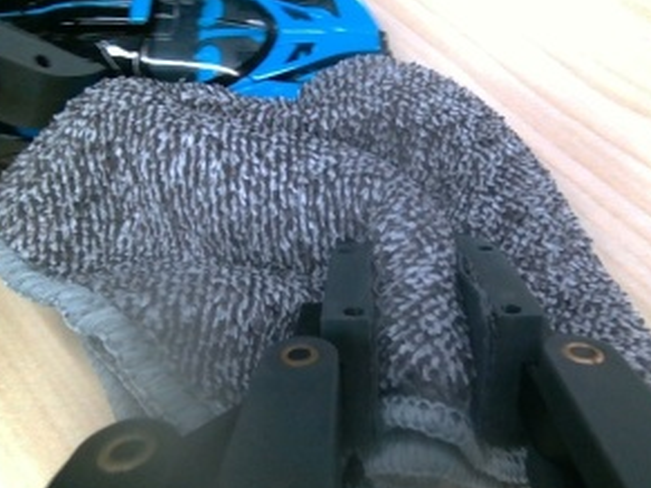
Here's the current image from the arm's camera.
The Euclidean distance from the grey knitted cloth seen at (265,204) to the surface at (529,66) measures 0.107 meters.
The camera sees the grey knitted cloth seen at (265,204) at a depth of 0.088 meters.
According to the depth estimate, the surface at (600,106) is 0.139 meters from the camera.
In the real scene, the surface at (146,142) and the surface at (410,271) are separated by 0.053 meters, point to point.
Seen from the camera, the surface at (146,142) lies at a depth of 0.091 meters.
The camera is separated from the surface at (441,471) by 0.070 meters.
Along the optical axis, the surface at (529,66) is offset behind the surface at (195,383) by 0.069 meters.
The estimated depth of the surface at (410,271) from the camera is 0.077 meters.
